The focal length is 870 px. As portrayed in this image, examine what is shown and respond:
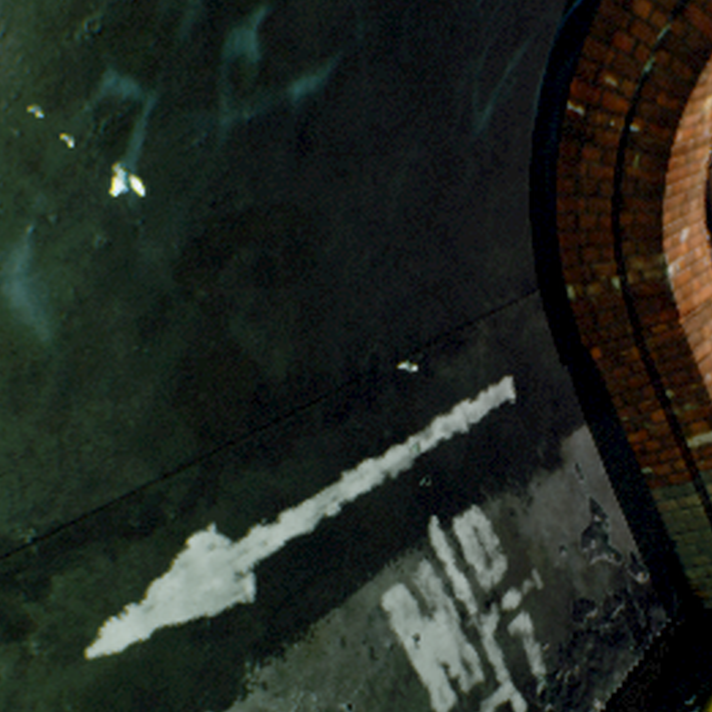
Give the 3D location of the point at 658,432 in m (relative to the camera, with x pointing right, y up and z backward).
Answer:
(2.11, -0.53, -5.81)

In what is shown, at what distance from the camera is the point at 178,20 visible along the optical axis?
3.22m

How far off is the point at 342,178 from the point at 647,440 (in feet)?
9.78

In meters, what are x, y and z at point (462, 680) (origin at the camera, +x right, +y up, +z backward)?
(0.57, -1.75, -4.45)

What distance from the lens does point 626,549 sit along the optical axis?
571 cm

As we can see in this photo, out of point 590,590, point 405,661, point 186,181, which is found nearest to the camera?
point 186,181

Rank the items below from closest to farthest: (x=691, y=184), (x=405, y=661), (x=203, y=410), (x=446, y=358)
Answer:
1. (x=203, y=410)
2. (x=405, y=661)
3. (x=446, y=358)
4. (x=691, y=184)

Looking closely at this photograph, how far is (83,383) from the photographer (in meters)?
3.45

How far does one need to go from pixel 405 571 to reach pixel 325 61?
2.37m

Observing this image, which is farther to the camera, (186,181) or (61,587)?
(186,181)

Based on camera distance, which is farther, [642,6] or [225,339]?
[642,6]

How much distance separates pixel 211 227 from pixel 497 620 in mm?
2593

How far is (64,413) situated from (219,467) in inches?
28.1

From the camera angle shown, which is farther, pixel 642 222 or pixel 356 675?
pixel 642 222

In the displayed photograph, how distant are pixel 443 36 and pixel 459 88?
14.3 inches

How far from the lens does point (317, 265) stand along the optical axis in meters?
4.26

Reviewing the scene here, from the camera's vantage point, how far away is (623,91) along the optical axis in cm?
532

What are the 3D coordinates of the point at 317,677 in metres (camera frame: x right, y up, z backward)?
(-0.17, -1.49, -3.92)

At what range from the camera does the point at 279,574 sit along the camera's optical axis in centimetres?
396

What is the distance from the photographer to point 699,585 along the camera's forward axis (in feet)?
19.4

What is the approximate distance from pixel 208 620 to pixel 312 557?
603 millimetres

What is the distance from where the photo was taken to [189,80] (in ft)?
11.1

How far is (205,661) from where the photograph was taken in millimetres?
3621
